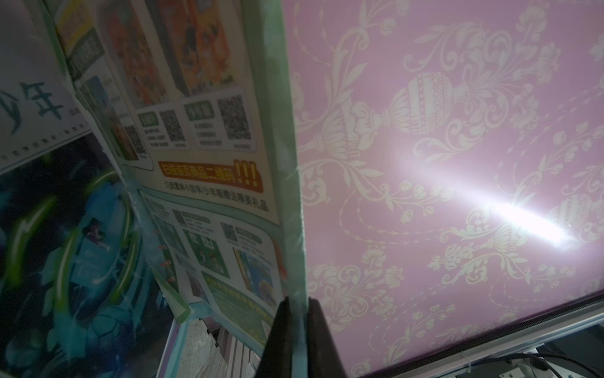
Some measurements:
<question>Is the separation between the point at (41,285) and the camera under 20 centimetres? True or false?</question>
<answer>True</answer>
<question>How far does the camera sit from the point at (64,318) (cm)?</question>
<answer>The point at (64,318) sits about 11.9 centimetres away.</answer>
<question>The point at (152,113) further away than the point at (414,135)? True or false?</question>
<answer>False</answer>
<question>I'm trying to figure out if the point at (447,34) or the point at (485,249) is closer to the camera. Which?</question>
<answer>Should be the point at (447,34).</answer>
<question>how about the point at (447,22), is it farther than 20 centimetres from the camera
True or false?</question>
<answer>True</answer>
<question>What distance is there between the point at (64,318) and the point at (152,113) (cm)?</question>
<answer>Roughly 11.5 centimetres in a straight line.</answer>
